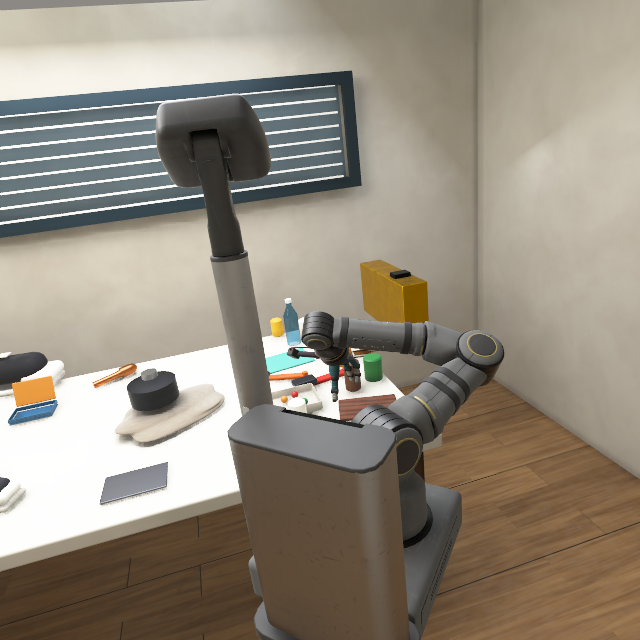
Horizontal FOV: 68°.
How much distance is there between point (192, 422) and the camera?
1.620m

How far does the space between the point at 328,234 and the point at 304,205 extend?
0.220 m

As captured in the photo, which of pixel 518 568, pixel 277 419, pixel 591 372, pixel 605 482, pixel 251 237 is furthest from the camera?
pixel 251 237

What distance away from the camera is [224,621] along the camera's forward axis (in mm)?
1732

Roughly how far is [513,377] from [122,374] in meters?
2.257

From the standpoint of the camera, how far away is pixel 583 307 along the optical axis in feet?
7.473

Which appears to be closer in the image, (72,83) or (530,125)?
(72,83)

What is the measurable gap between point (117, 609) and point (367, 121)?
2580mm

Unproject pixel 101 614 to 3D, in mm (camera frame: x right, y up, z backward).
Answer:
(-844, -1137, -1819)

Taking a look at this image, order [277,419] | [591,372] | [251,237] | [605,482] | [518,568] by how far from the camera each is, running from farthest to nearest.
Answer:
[251,237] → [591,372] → [605,482] → [518,568] → [277,419]

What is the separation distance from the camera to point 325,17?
2.395 meters

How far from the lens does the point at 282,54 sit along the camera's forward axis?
2.393 m

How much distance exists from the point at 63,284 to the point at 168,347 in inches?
24.68

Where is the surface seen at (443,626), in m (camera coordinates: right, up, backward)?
(0.424, -1.054, -1.619)

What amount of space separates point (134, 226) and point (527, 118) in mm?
2086

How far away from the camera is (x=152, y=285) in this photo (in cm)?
256.1

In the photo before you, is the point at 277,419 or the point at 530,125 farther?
the point at 530,125

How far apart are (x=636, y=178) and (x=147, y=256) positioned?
2281 millimetres

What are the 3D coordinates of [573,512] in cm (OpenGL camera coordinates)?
(108.7, -82.6, -202.0)

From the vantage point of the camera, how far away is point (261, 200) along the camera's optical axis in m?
2.582

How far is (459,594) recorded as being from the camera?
5.657 ft

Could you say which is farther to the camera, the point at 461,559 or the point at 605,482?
the point at 605,482

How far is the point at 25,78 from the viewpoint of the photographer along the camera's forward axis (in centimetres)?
213.8
